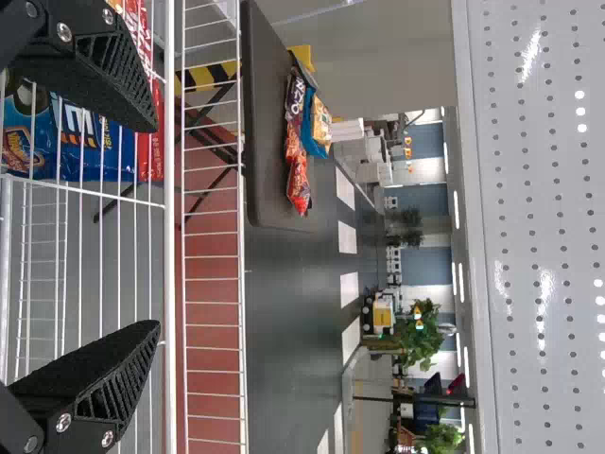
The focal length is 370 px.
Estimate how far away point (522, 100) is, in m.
0.356
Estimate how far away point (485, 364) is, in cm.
34.8
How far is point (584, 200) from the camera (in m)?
0.337
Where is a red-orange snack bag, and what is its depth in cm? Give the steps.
Pixel: (299, 188)
Opposite edges: (298, 155), (298, 213)
Apparent size = 213 - 155 = 58 px
Real size ≈ 22.3 cm
Depth = focal length * real size / apparent size = 370 * 22.3 / 58 = 142.3 cm
